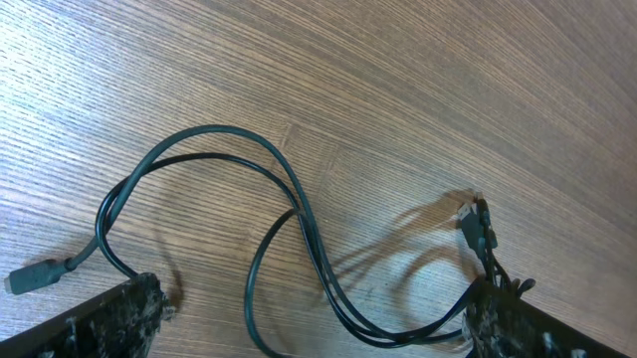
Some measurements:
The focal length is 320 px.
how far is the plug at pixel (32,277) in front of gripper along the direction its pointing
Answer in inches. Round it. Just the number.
2
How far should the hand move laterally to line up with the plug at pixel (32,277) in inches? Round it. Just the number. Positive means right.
-6
